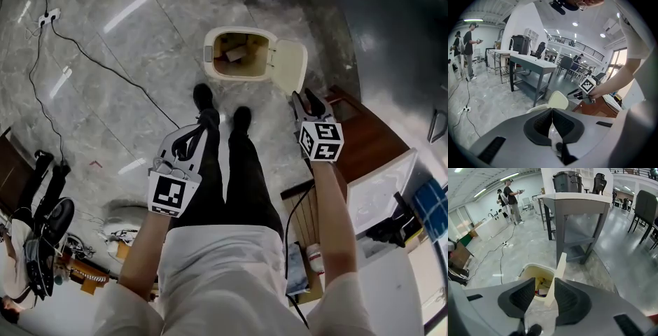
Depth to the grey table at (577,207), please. 28 centimetres
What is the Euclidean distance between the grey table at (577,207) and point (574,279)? 73 centimetres
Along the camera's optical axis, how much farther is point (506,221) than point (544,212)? 46 centimetres
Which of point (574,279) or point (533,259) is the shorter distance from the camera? point (574,279)
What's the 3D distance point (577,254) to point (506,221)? 351 centimetres
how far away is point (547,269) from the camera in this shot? 43 centimetres
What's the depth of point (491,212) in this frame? 309 centimetres
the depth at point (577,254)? 73 centimetres
